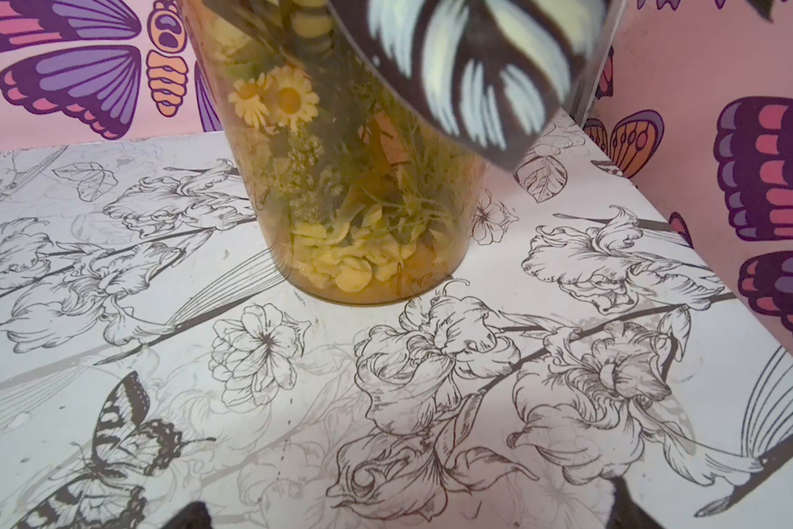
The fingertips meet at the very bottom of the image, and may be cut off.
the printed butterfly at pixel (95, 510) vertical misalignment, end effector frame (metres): down: 0.068
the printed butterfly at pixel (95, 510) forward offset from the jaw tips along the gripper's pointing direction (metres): 0.053
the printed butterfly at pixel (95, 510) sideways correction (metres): left: 0.136
